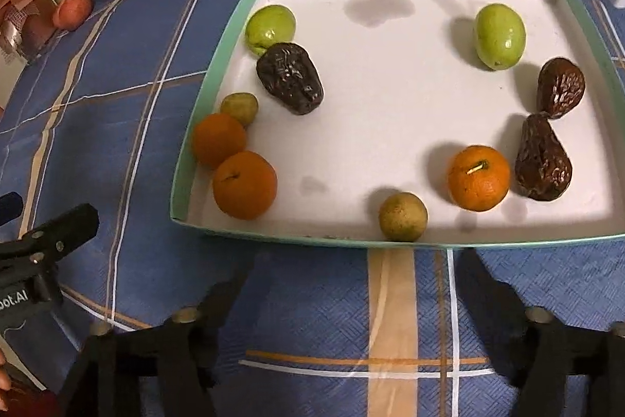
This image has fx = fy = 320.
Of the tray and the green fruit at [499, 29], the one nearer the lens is the green fruit.
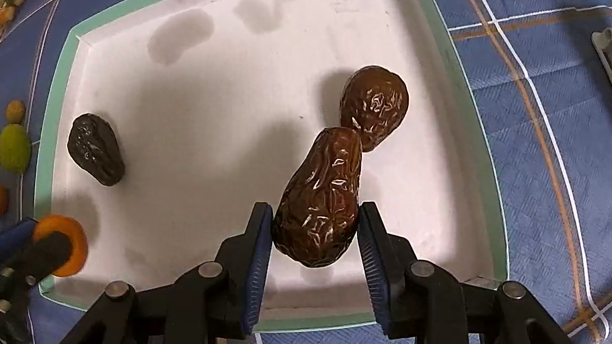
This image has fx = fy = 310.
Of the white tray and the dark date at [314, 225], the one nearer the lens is the dark date.
